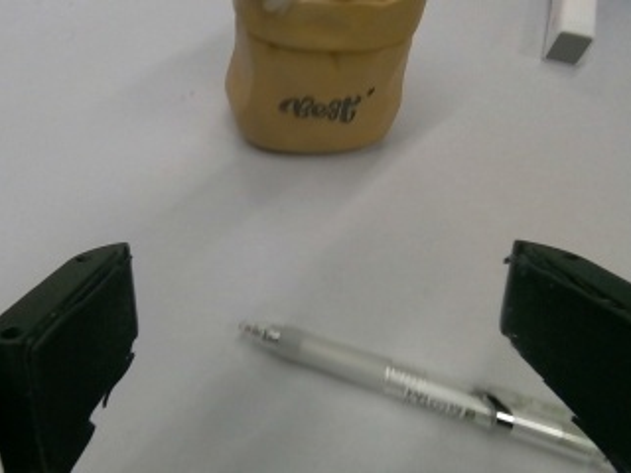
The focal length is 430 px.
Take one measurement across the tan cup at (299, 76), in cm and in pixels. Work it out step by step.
True size ≈ 7.8 cm
Edge pixels: (227, 76), (403, 76)
Size in pixels = 403 − 227 = 176 px
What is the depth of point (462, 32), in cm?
26.6
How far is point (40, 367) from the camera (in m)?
0.060
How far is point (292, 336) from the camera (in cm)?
15.5
